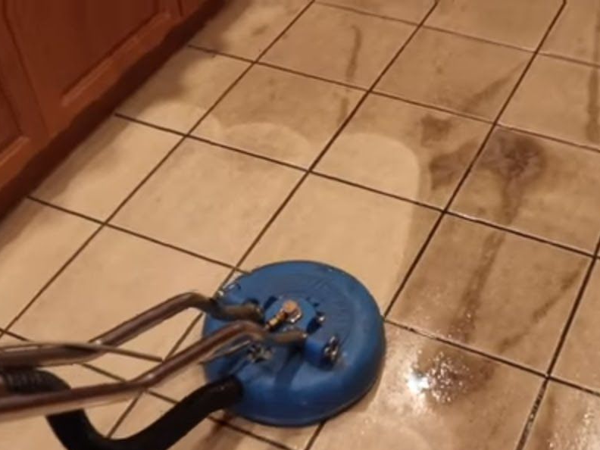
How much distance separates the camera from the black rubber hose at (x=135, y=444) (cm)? 203.1
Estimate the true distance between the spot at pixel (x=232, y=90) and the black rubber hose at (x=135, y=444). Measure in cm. 108.9
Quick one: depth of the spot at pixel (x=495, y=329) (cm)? 238.7
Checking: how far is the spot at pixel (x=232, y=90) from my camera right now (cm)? 289.2
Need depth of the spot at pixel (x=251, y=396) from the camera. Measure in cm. 222.0
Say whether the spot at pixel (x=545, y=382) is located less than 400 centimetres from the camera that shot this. yep
